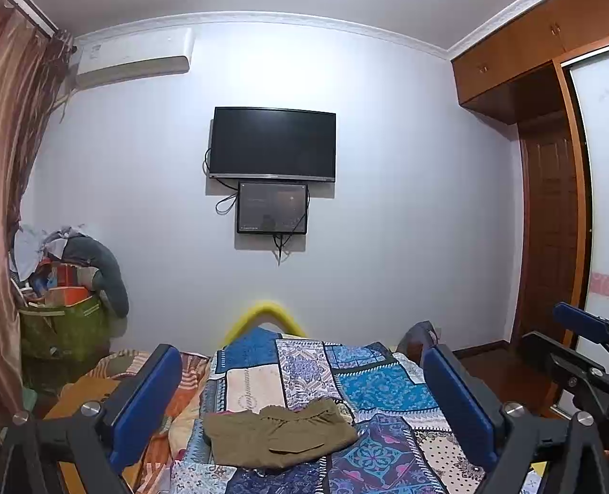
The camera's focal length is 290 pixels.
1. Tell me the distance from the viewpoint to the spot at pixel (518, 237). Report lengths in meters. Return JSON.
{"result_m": 2.02}
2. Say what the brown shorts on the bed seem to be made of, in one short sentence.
They seem to be made of fabric.
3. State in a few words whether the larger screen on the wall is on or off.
Switched off
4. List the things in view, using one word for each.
Television, monitor, bed, bedspread, shorts, curtain, cupboard, door, wall, bag, cables
